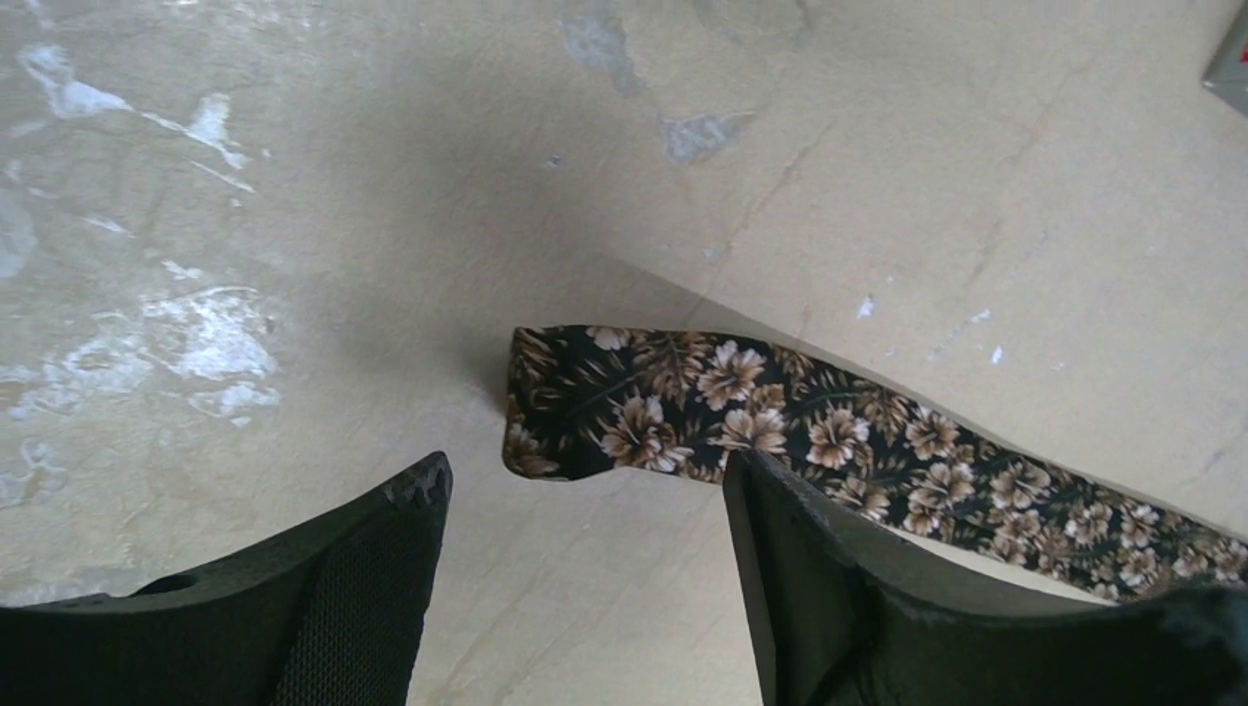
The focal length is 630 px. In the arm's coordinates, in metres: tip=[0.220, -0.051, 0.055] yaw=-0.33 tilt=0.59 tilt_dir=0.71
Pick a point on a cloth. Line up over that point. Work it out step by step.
Cloth: at (652, 400)
Where the gripper would land: (569, 414)
Gap right in the image ≈ 0.027 m
Gap up in the image ≈ 0.000 m
Image right, in the arm's axes = (cos(yaw), sin(yaw)) = (cos(-0.33), sin(-0.33)) = (0.946, -0.324)
Image up, in the arm's axes = (-sin(yaw), cos(yaw)) = (0.324, 0.946)
Move = gap right × image right + gap up × image up = 0.027 × (0.946, -0.324) + 0.000 × (0.324, 0.946) = (0.026, -0.009) m
New position = tip + move = (0.220, -0.051) + (0.026, -0.009) = (0.246, -0.060) m
Distance to move = √(0.026² + (-0.009)²) = 0.028 m
Lined up before the move (within 0.02 m)? 0.028 ≥ 0.02, so no
